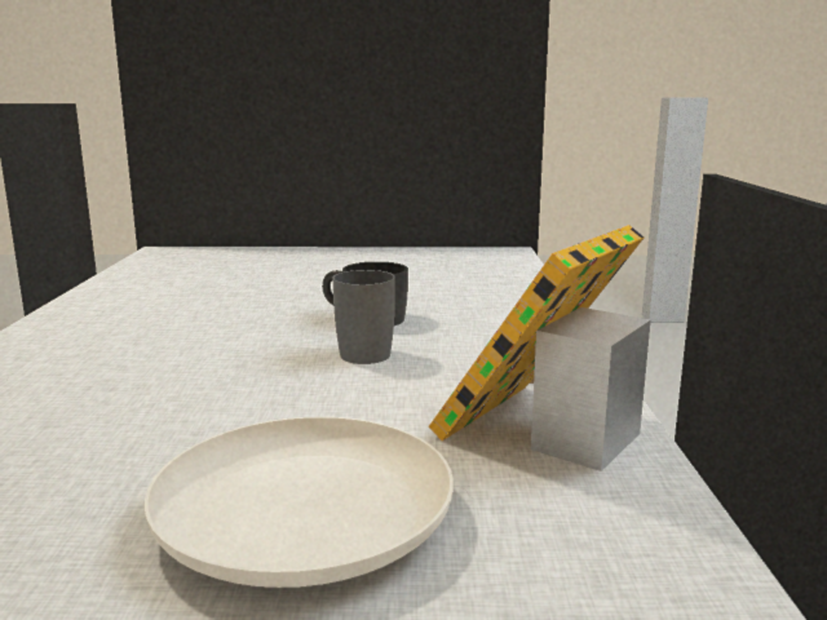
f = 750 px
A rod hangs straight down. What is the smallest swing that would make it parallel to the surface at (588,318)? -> 90°.
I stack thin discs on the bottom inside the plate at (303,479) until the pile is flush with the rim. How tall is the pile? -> 20 mm.
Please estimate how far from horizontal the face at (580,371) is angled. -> 90°.
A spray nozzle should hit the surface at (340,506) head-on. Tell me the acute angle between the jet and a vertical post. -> 0°.
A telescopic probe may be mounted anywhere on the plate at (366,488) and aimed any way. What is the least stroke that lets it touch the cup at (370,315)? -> 166 mm.
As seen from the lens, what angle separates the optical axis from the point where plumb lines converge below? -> 74°.
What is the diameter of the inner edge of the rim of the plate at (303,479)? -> 174 mm.
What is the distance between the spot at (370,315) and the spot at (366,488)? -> 234 mm.
